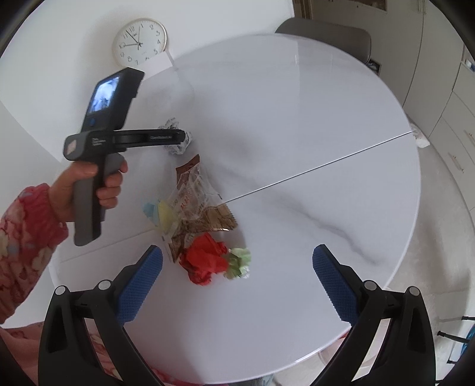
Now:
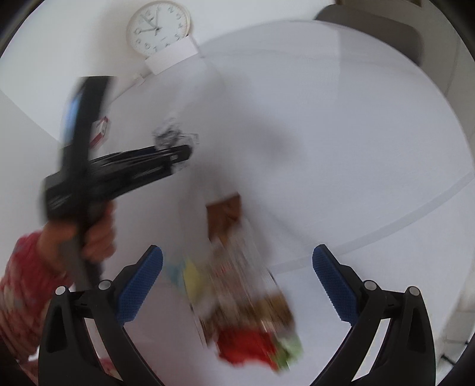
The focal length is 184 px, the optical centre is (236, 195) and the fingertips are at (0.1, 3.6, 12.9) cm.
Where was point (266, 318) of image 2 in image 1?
[216, 222]
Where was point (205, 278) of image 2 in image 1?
[174, 212]
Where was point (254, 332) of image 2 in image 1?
[207, 234]
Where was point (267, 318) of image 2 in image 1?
[216, 222]
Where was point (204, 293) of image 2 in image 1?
[172, 221]
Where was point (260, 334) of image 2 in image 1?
[213, 237]
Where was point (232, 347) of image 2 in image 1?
[191, 249]
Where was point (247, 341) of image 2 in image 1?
[202, 241]
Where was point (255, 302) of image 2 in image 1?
[206, 210]
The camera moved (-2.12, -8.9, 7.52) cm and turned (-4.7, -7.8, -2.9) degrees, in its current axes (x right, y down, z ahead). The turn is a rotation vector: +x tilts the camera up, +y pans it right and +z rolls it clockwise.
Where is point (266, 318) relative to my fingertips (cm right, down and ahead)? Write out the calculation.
Same point in image 1: (216, 222)
Lens distortion: too large to triangulate
Estimated depth ≈ 12.5 cm
Right of the camera ≈ 2.5 cm
Down from the camera ≈ 10.1 cm
Offset = (right, down, depth) - fingertips = (2.5, 10.1, 12.5) - (0.1, 3.6, 12.9) = (2.4, 6.5, -0.4) cm
If I closed now, would that point be between the fingertips? no
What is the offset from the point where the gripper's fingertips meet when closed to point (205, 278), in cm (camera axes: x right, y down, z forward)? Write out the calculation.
Same point in image 1: (174, 212)
Lens distortion: too large to triangulate
Estimated depth ≈ 16.0 cm
Right of the camera ≈ -3.0 cm
Down from the camera ≈ 7.9 cm
Offset = (right, down, depth) - fingertips = (-3.0, 7.9, 16.0) - (0.1, 3.6, 12.9) = (-3.1, 4.3, 3.1) cm
If I closed now, would that point be between the fingertips? no
